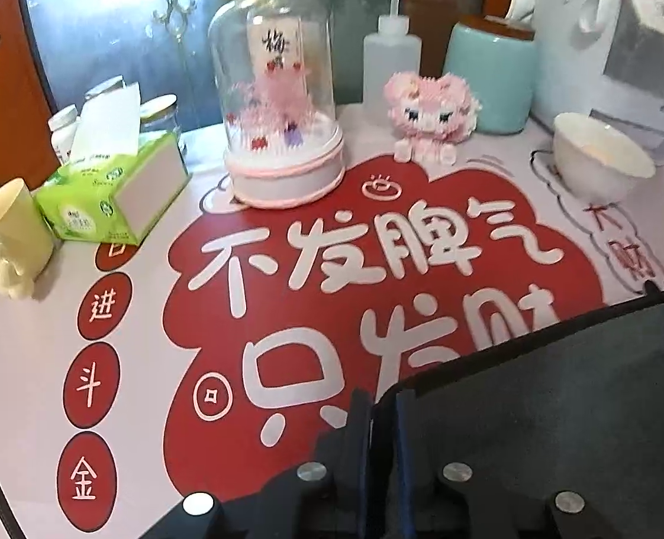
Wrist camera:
**Question:** What's the camera depth reading for the point at x=629, y=190? Measure in cm. Reply in plain English.
**Answer:** 25.4 cm or so.

**Question:** Work out how far the point at x=432, y=108 is from the camera's viewpoint. Measure in cm. Reply in plain English.
**Answer:** Its depth is about 30.0 cm.

**Question:** If I drew a straight line from the point at x=484, y=393 to the point at x=432, y=108, how long would it be? Measure in cm. Reply in plain English.
**Answer:** I'd say 25.4 cm.

**Question:** Depth to the point at x=79, y=226, please. Measure in cm. Reply in plain English.
**Answer:** Estimated at 27.8 cm.

**Question:** Quick one: depth of the point at x=610, y=359? Measure in cm. Reply in plain English.
**Answer:** Maybe 15.6 cm.

**Question:** Measure the point at x=423, y=65 to the point at x=610, y=359, straight line. Measure in cm. Reply in plain English.
**Answer:** Around 39.4 cm.

**Question:** depth from camera for the point at x=181, y=226
Measure in cm. Reply in plain English.
**Answer:** Roughly 29.7 cm.

